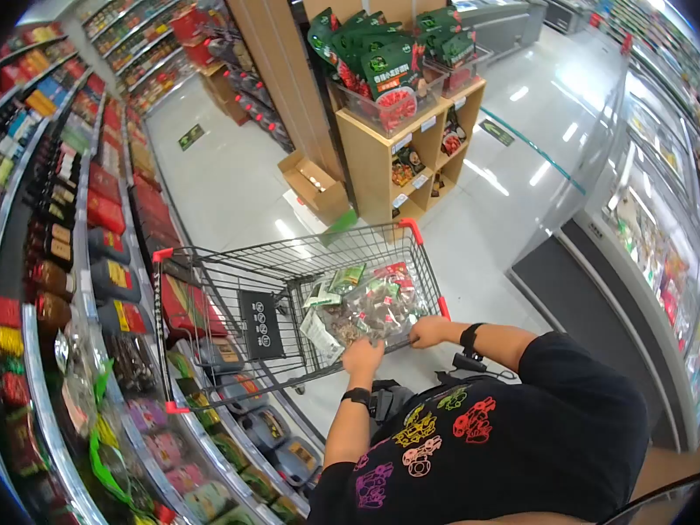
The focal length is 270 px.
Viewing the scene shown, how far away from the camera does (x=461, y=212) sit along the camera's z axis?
1.465 m

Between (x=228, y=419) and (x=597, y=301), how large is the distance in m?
3.262

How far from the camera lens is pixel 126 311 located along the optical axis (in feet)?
2.467

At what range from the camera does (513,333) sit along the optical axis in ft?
1.226

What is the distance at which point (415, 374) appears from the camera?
4.405 feet

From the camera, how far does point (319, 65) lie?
653 millimetres

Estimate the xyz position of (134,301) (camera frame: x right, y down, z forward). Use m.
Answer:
(-0.886, 0.159, 0.839)

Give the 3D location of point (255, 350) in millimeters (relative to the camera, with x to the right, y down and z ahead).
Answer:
(-295, 276, 779)

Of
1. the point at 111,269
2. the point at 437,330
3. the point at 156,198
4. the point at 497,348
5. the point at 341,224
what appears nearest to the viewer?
the point at 497,348

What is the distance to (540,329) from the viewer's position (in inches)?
48.09

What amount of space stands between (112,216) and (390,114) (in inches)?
55.28

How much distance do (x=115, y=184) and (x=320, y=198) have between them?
139.9 centimetres

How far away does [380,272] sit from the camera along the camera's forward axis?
2.886 ft

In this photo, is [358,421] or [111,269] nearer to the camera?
[358,421]

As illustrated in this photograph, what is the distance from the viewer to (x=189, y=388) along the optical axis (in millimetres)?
828

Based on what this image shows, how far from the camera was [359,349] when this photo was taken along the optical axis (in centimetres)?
60.3

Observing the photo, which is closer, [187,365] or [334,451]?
[334,451]

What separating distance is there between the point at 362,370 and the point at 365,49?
0.791 metres

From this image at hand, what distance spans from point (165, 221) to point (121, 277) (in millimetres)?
761

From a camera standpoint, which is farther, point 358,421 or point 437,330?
point 437,330

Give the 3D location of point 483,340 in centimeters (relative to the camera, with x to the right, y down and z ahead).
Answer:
(24.5, 14.3, 44.0)

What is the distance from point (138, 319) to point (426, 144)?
137.4 cm

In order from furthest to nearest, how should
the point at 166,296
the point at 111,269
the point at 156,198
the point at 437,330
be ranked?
the point at 156,198 → the point at 166,296 → the point at 111,269 → the point at 437,330
